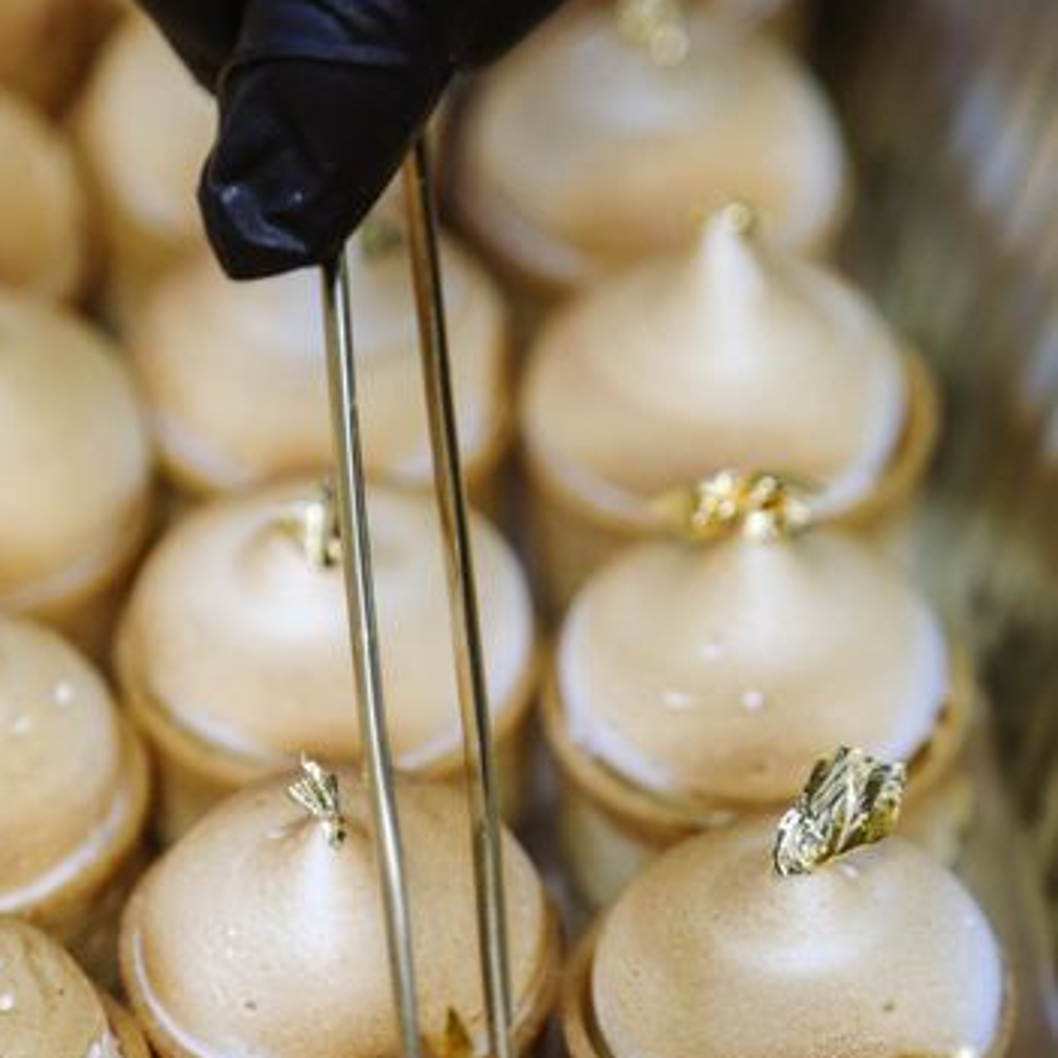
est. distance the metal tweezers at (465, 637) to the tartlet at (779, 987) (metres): 0.046
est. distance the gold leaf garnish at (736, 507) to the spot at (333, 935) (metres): 0.070
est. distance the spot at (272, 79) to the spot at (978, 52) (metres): 0.171
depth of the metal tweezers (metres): 0.389
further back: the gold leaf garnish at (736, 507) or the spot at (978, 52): spot at (978, 52)
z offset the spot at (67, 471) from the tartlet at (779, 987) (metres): 0.063
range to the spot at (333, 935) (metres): 0.395
